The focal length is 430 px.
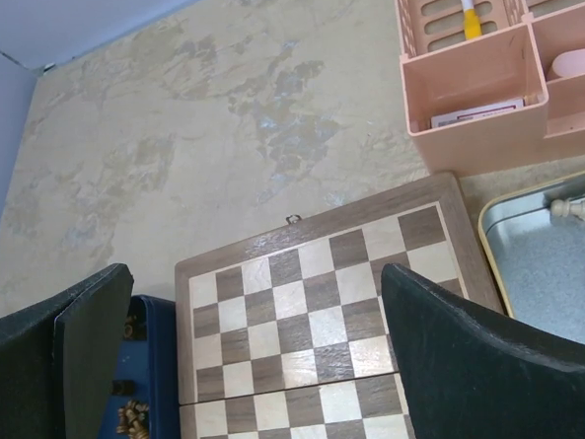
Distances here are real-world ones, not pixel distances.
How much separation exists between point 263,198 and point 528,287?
0.829 feet

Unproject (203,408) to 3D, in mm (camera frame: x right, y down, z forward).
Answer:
(-81, 173, 381)

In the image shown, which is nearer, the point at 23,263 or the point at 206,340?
the point at 206,340

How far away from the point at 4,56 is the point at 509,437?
0.984 meters

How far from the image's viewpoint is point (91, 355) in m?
0.110

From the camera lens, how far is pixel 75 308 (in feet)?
0.329

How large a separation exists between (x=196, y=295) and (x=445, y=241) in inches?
9.39

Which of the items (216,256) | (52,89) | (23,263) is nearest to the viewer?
(216,256)

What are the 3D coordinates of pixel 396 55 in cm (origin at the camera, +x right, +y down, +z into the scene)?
(10.2, -16.2, 43.6)

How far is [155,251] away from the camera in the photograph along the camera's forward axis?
0.505 meters

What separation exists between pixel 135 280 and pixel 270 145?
230mm

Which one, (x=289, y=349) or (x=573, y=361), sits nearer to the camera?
(x=573, y=361)

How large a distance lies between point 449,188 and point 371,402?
174mm

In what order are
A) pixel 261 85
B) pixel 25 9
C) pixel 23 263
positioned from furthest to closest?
pixel 25 9, pixel 23 263, pixel 261 85

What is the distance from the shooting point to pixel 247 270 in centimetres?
40.8

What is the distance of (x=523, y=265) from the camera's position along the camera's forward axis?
0.324m

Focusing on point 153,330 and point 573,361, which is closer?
point 573,361

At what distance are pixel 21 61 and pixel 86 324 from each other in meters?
0.909

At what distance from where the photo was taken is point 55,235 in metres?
0.613

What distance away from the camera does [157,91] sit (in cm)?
60.0

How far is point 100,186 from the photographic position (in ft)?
1.954

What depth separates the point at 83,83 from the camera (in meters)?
0.707

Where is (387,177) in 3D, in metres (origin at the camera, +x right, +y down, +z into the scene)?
(0.085, -0.039, 0.400)
